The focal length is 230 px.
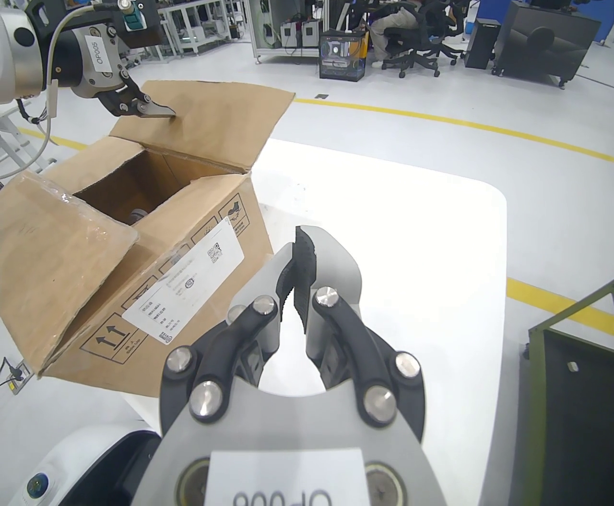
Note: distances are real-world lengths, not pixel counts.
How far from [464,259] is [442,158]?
1.488 metres

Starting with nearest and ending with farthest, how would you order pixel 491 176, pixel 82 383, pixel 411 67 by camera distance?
pixel 82 383 → pixel 491 176 → pixel 411 67

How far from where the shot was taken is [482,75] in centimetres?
235.1

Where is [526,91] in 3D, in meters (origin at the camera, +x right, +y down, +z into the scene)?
(2.336, -1.573, 2.046)

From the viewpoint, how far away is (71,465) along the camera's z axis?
437 mm

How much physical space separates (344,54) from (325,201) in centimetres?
276.4

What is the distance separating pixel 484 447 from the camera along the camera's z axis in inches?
8.17

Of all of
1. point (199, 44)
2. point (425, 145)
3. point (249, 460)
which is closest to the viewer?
point (249, 460)

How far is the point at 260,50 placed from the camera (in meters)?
3.027

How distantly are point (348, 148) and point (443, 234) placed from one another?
1.461 m

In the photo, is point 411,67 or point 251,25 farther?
point 251,25

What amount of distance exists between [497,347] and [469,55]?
12.171 ft

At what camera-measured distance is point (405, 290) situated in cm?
32.2

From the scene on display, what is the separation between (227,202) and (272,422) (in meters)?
0.208

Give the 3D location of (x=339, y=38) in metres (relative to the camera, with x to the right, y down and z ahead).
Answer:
(0.456, -2.175, 2.269)

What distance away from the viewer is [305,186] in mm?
482

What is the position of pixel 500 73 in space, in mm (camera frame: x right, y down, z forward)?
(2304, -1960, 2314)

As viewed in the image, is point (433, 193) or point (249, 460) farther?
point (433, 193)

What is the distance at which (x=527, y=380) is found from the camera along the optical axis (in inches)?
28.01

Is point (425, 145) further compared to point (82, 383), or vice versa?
point (425, 145)

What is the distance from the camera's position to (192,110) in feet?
0.980

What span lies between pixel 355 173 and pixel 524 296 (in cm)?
98.0

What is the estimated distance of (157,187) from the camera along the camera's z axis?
38.9cm
